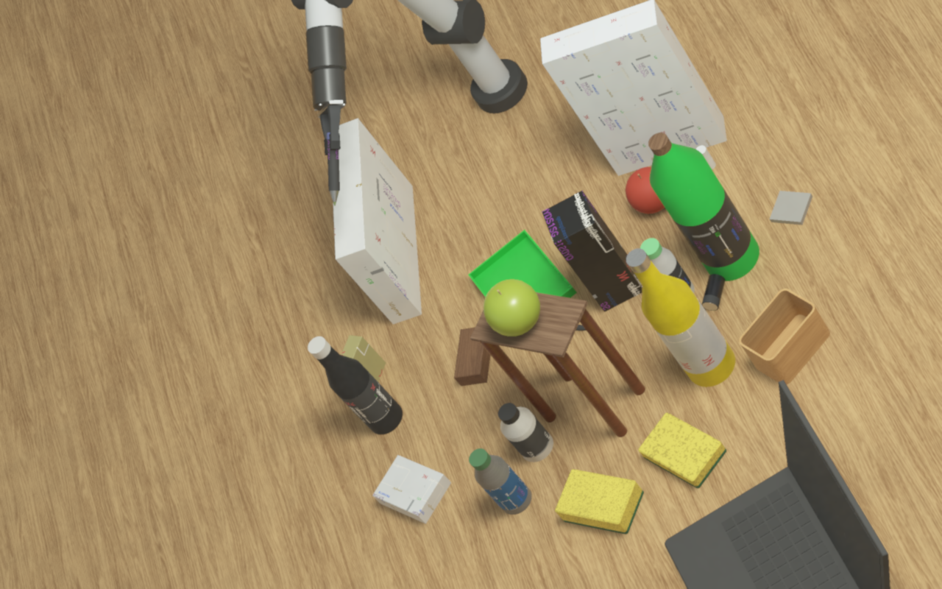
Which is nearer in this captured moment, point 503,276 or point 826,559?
point 826,559

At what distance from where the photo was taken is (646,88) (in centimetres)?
348.2

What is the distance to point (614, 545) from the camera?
10.762 feet

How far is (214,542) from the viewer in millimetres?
3614

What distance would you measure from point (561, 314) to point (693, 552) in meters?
0.386

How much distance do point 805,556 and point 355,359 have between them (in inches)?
30.91

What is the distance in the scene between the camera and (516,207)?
371.2 cm

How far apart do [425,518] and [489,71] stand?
0.797 m

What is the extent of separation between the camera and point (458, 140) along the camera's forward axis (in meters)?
3.851

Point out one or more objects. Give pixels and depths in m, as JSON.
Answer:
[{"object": "sponge", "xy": [682, 450], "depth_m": 3.285}, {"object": "block", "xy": [471, 360], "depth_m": 3.544}]

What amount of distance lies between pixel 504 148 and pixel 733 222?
564 mm

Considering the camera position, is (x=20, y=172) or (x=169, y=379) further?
(x=20, y=172)

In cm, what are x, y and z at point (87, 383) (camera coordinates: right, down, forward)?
(-66.6, 15.5, 393.0)

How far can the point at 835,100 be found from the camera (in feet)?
11.613

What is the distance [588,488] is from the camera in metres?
3.309

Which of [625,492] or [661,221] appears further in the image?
[661,221]

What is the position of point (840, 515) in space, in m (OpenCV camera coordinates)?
(0.490, 0.292, 2.999)

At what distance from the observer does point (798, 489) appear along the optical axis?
3182mm
